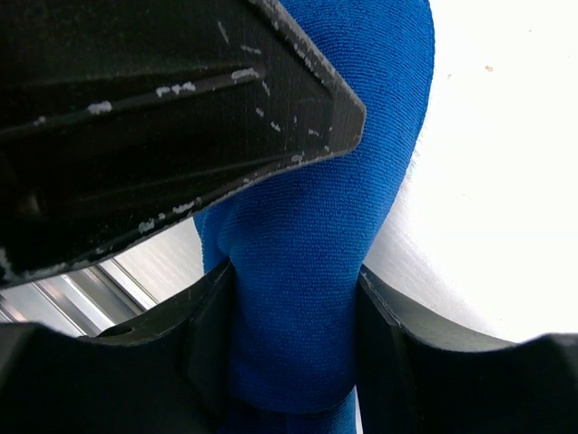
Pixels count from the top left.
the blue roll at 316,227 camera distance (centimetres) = 11.1
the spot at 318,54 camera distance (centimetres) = 7.4
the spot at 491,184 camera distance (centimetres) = 15.1
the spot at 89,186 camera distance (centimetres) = 6.3
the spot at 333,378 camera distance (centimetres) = 11.4
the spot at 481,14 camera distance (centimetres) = 14.4
